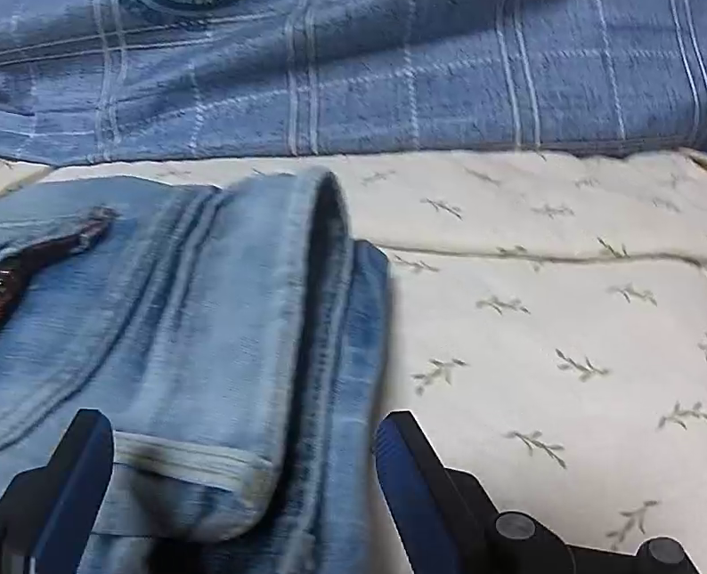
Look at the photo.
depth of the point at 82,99 About 38.4 centimetres from the camera.
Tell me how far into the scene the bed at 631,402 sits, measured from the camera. I'd say 21.0 centimetres.
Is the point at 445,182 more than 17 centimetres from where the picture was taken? Yes
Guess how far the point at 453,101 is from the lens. About 36.2 centimetres.
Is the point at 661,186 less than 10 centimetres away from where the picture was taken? No
